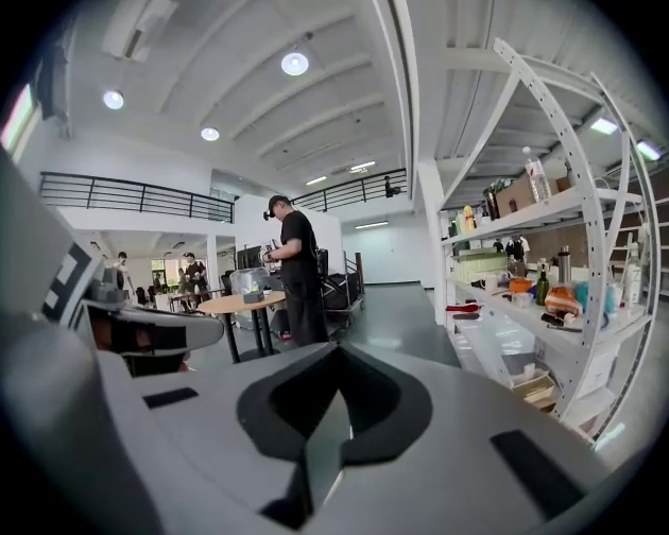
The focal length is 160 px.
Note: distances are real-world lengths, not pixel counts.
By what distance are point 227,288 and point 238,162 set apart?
4529 millimetres

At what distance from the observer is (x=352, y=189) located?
15.705ft

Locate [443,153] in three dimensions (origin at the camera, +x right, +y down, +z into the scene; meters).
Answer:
(1.648, -1.738, 1.849)

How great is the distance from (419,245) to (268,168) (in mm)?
6519

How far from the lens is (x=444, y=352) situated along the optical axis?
1300mm

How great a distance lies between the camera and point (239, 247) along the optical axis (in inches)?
179.58

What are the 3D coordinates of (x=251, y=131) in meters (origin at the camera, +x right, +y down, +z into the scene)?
(-2.671, -4.317, 3.866)

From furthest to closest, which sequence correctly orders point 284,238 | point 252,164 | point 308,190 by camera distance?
point 308,190
point 252,164
point 284,238

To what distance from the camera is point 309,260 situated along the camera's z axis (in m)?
1.31

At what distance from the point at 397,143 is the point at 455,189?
5243 millimetres

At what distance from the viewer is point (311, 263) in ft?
4.35

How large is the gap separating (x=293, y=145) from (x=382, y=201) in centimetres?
384.8

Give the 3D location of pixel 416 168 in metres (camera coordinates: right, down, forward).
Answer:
(1.204, -1.461, 1.985)

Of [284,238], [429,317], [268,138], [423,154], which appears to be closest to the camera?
[284,238]

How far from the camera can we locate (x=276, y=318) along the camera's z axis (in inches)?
83.27

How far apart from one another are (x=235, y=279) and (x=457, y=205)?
338.5cm

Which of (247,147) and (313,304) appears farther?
(247,147)

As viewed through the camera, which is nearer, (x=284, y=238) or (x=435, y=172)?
(x=284, y=238)

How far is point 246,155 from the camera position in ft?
16.06

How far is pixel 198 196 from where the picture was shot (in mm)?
3940

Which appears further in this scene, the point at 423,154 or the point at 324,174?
the point at 324,174

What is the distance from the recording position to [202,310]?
1162 mm

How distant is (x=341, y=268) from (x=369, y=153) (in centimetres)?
519.7
